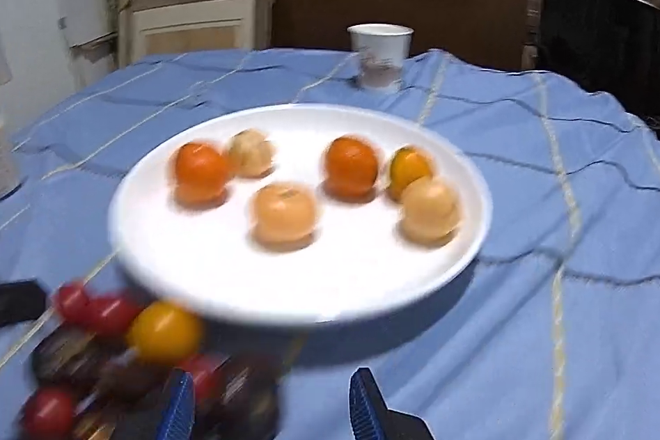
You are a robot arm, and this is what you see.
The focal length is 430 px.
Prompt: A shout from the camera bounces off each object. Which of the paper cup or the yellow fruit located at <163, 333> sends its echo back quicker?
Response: the yellow fruit

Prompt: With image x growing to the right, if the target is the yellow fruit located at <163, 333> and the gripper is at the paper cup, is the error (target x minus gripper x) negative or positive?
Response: negative

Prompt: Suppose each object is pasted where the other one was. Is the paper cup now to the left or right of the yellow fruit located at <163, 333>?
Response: left

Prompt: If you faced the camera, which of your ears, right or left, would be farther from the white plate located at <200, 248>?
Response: left

